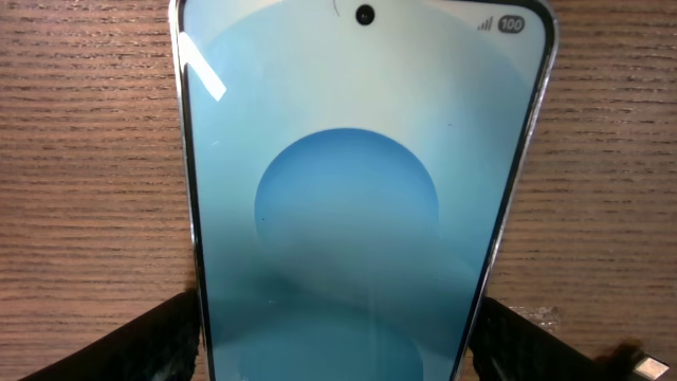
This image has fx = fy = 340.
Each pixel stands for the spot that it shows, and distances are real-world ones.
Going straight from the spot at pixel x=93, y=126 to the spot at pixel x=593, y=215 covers 12.4 centimetres.
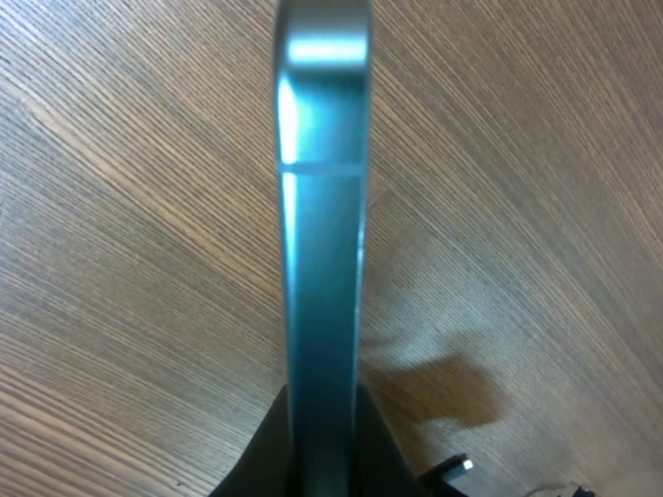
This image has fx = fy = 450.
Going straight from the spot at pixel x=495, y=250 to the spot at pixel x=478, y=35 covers 13.3 centimetres.
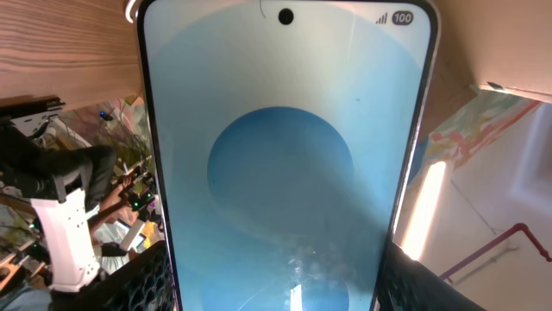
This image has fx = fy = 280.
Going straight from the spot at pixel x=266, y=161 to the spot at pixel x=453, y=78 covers 99.8 centimetres.
